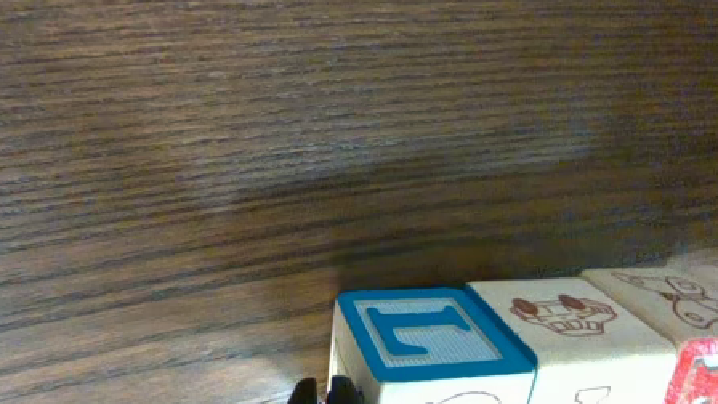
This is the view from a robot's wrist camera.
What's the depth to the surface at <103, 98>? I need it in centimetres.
The surface at <103, 98> has a depth from the camera of 8.1 cm.
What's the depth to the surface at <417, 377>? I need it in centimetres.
The surface at <417, 377> has a depth from the camera of 8.7 cm.
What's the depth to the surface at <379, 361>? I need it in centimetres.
The surface at <379, 361> has a depth from the camera of 9.0 cm.
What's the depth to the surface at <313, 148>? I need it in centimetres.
The surface at <313, 148> has a depth from the camera of 9.8 cm.
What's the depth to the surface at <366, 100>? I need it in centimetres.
The surface at <366, 100> has a depth from the camera of 10.0 cm.
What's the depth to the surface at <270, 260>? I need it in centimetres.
The surface at <270, 260> has a depth from the camera of 10.2 cm.
